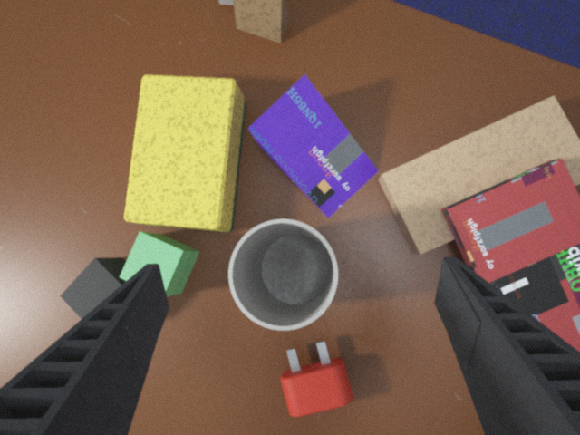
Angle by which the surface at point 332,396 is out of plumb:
90 deg
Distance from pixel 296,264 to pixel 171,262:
90 mm
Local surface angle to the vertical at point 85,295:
90 deg
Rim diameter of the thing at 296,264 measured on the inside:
55 mm
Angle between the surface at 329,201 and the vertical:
58 deg
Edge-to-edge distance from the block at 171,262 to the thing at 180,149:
6 mm
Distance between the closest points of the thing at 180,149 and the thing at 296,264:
29 mm
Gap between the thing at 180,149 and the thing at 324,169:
15 mm
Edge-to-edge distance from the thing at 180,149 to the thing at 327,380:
98 mm
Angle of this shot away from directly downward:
8 deg
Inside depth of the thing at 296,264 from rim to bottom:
83 mm
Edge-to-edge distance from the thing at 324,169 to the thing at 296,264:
17 mm
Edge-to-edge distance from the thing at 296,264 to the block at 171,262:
49 mm
